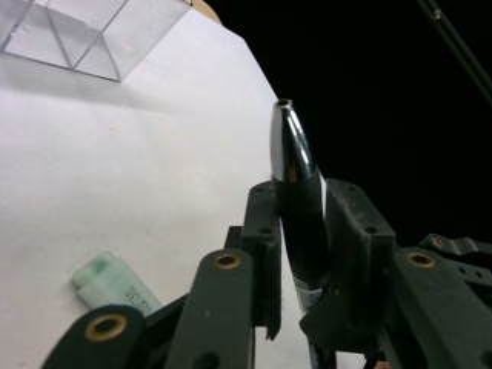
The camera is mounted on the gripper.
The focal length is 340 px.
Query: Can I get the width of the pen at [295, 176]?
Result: 1.2 cm
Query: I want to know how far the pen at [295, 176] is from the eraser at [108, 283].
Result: 12.2 cm
